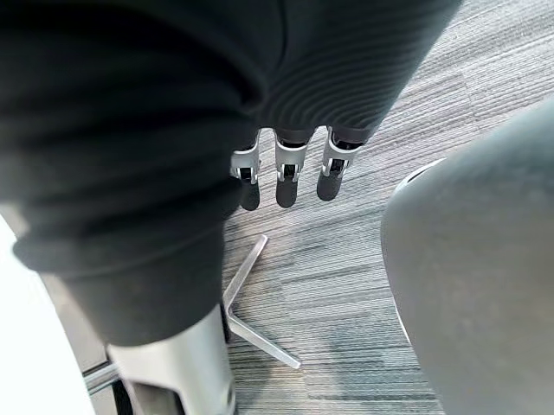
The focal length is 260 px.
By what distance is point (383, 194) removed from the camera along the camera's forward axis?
0.534m

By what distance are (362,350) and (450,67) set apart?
589 millimetres

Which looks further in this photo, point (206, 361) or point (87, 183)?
point (206, 361)

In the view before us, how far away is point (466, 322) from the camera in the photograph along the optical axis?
13.7 centimetres

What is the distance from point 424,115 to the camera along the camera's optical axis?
1.635 ft

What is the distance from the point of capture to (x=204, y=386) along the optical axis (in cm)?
6.8

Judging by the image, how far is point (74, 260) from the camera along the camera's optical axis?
0.048 metres

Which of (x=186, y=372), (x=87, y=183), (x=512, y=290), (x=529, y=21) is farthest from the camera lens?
(x=529, y=21)

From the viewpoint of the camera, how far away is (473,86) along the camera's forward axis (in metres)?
0.465

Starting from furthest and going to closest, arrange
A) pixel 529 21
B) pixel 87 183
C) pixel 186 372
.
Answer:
pixel 529 21 > pixel 186 372 > pixel 87 183

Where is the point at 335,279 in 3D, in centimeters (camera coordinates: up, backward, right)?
(-13.9, -58.5, 14.8)

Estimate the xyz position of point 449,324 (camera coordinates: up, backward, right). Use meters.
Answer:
(-0.060, -0.146, 0.101)

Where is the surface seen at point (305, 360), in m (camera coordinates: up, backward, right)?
(-0.340, -0.619, 0.084)

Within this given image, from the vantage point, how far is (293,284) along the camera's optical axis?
0.625 meters

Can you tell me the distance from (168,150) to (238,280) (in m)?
0.626

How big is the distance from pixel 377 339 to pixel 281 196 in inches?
19.10

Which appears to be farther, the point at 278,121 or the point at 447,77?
the point at 447,77

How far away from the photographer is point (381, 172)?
1.754 feet

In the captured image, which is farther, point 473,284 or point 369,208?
point 369,208

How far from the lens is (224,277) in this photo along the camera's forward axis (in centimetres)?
70.4

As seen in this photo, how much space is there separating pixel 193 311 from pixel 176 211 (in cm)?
2.6

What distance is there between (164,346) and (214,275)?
1.9cm

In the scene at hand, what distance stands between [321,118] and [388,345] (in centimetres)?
59.9
